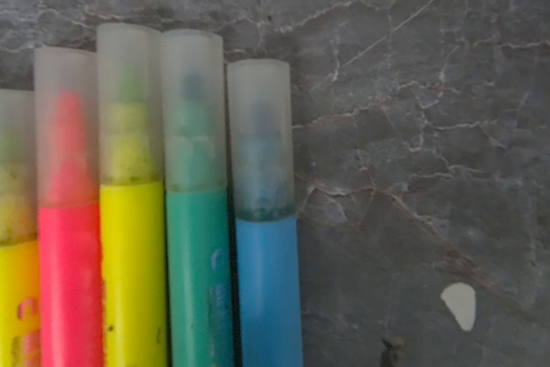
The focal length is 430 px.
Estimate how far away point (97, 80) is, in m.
0.106
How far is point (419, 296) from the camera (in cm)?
11.5
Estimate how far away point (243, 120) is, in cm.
10.7
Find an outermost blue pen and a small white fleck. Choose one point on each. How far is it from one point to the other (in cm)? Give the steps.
Outermost blue pen: pixel (274, 312), depth ≈ 10.6 cm
Small white fleck: pixel (458, 306), depth ≈ 11.5 cm
Difference in the image plane ≈ 4.8 cm
Depth difference = 11.5 - 10.6 = 0.9 cm
Total distance = sqrt(difference in the image plane^2 + depth difference^2) = sqrt(4.8^2 + 0.9^2) = 4.9 cm
